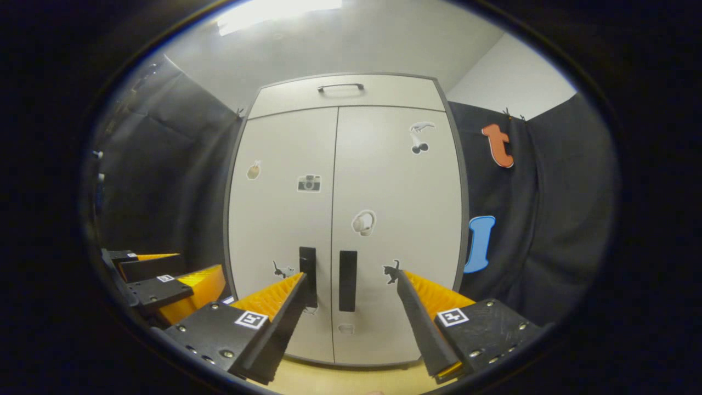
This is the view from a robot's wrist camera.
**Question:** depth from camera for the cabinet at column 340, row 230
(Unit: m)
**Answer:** Approximately 0.318 meters.

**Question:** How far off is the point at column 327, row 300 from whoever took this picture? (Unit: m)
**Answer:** Maybe 0.311 meters.

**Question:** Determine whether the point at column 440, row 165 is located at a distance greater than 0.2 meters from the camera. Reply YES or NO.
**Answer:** YES.

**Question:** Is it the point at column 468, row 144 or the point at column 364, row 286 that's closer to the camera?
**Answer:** The point at column 364, row 286 is closer.

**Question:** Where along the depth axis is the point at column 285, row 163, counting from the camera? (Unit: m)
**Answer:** 0.342 meters from the camera.

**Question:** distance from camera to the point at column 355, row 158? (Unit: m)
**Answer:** Looks like 0.333 meters.

